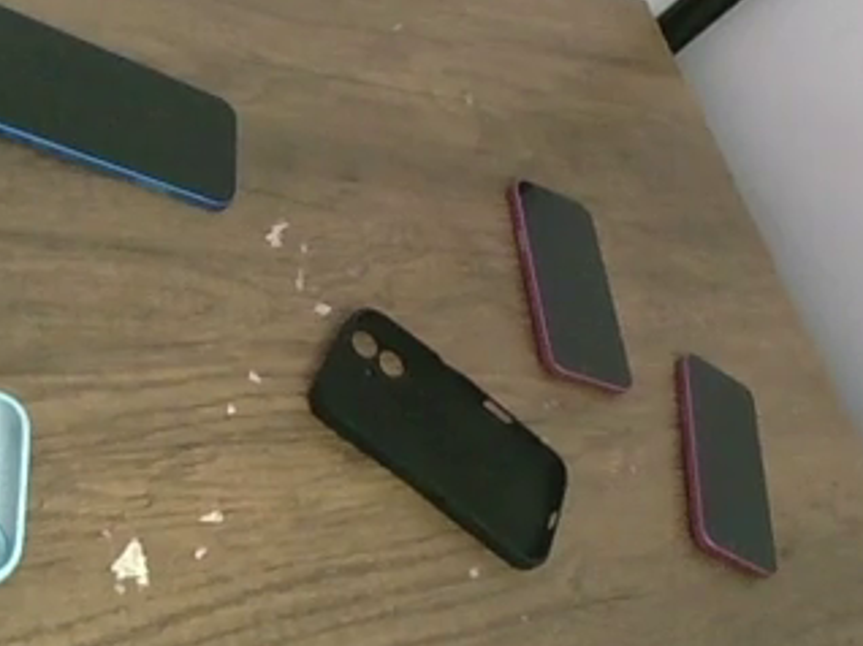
With sorted(objs, key=lambda o: -o.x), would the pink-edged phone at (723, 435) appear before or after a detection at the image's centre column?
1. after
2. before
Answer: 2. before
Suppose another picture is butted against this photo's right edge. Is the pink-edged phone at (723, 435) nearer that shared border than the opposite edge?
1. no
2. yes
Answer: 2. yes
